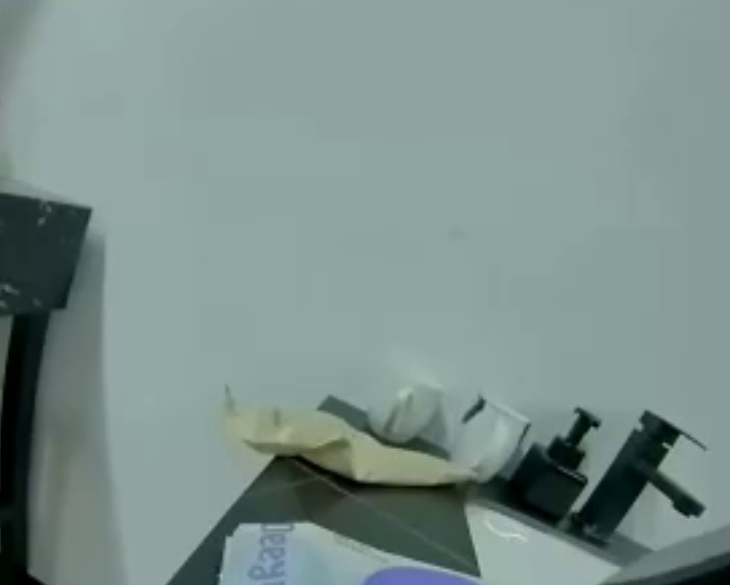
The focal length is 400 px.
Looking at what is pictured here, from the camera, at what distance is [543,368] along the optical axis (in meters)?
0.480

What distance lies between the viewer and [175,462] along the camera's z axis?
1.728 feet

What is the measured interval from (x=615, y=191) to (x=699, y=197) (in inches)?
4.89

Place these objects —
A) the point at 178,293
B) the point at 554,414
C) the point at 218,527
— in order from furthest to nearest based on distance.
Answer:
1. the point at 178,293
2. the point at 554,414
3. the point at 218,527

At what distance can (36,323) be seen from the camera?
514 millimetres

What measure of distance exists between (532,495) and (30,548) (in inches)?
35.94

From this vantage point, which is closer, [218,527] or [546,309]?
[218,527]

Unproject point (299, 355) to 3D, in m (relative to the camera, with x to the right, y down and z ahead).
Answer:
(-0.085, 0.078, 0.516)

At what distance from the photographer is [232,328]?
527 mm

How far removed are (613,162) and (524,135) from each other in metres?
0.117

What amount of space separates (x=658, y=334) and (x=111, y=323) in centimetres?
75.2

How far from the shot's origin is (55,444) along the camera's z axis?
21.84 inches

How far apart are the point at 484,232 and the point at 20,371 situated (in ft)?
2.227

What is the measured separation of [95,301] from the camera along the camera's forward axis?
549 millimetres

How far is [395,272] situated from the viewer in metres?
0.507

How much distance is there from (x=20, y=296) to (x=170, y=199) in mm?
229

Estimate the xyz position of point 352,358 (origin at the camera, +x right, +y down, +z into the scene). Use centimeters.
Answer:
(-1.6, 8.1, 50.9)

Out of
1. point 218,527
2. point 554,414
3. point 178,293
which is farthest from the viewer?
point 178,293

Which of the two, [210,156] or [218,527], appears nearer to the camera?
[218,527]

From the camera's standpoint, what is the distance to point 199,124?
1.760ft

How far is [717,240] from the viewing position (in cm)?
45.7

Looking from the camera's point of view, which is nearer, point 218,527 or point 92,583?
point 218,527

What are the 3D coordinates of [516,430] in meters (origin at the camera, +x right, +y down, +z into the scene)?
(0.172, 0.148, 0.418)
